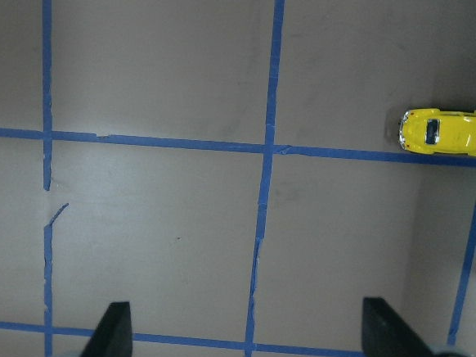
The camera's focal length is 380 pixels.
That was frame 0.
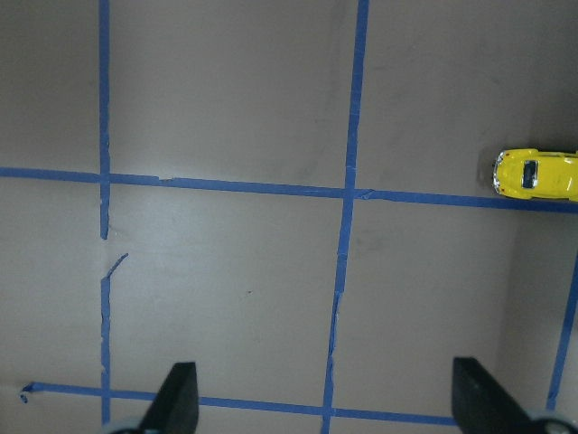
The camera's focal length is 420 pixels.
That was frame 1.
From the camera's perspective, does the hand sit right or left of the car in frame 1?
left
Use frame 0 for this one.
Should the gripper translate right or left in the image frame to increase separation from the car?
left
